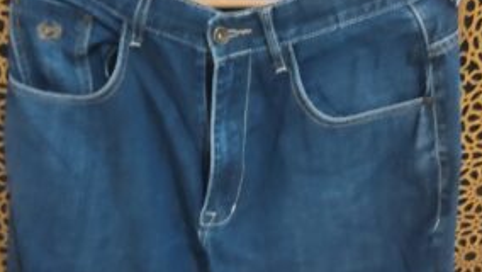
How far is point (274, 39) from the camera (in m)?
0.564
